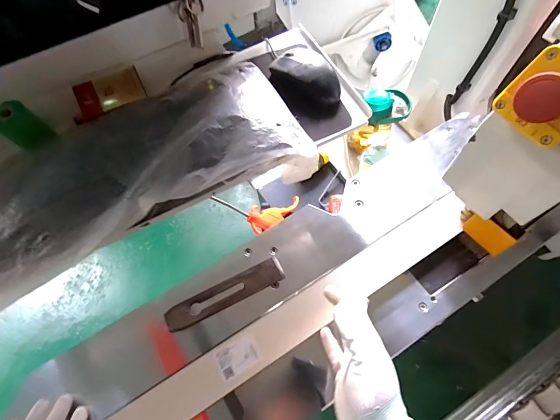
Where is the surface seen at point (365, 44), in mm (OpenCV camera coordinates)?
(367, -709, 1376)

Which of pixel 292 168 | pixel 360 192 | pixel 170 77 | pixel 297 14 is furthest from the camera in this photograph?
pixel 297 14

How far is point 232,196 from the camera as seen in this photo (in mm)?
1624

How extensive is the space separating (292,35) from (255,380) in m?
1.057

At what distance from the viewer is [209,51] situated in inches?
18.80

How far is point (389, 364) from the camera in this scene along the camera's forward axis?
0.333 meters

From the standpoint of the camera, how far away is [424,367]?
4.167 feet

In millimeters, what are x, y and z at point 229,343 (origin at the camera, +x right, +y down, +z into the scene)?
(-70, 185, 446)

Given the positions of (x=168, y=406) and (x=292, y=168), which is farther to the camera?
(x=292, y=168)

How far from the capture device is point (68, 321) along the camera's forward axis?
1.383 m

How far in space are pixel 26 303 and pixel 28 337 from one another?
0.468 feet

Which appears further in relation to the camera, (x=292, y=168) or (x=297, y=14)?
(x=297, y=14)

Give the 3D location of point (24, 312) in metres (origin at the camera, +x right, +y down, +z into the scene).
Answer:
(-1.114, 0.447, 1.384)

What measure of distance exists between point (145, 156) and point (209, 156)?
0.085 meters

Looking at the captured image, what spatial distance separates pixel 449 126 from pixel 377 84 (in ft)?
3.404

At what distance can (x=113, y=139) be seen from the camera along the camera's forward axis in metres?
0.400

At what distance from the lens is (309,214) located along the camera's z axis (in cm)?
52.4

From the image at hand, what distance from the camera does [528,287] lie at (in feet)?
4.434

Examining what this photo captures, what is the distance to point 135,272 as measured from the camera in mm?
1511

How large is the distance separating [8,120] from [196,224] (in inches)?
47.47

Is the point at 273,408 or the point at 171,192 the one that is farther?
the point at 273,408

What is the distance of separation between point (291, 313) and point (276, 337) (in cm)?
3.9

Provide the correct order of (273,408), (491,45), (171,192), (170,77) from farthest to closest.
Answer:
(273,408) > (491,45) > (170,77) > (171,192)
